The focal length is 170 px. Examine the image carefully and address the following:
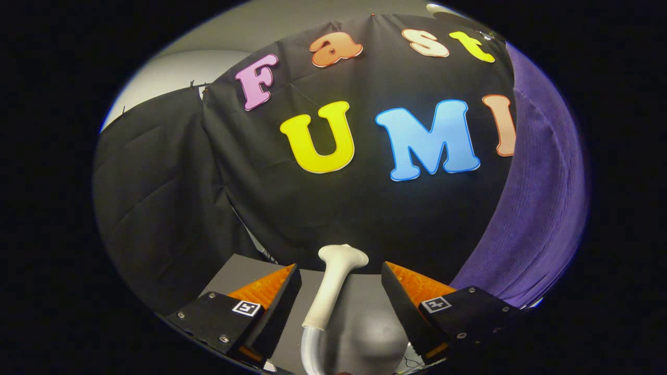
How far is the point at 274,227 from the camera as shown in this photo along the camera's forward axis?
0.864 meters

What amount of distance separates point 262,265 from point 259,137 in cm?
61.1

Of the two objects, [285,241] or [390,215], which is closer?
[390,215]

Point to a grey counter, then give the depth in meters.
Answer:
[234,268], 0.390 meters

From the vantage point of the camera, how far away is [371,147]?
0.596 meters

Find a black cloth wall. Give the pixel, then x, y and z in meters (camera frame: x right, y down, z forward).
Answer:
(333, 219), at (-0.019, 0.127, 0.759)

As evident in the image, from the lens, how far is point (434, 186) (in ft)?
1.846

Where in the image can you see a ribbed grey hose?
[311,351]

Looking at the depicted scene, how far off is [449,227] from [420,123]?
0.490 m

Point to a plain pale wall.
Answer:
(208, 62)

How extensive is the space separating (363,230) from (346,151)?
15.46 inches

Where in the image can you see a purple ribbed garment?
[542,208]

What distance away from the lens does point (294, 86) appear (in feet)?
1.831

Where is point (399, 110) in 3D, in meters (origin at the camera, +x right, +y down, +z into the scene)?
(0.214, -0.333, 0.499)

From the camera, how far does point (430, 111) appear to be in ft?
1.511

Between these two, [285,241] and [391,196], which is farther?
[285,241]

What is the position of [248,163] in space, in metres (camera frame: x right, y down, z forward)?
(-0.437, -0.171, 0.742)

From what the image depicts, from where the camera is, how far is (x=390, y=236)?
2.304 ft

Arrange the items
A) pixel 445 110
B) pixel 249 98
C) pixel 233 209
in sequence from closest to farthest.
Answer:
pixel 445 110 → pixel 249 98 → pixel 233 209

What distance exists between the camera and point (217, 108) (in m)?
0.631

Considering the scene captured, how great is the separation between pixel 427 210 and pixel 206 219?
3.495 feet

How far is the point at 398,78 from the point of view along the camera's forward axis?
17.57 inches
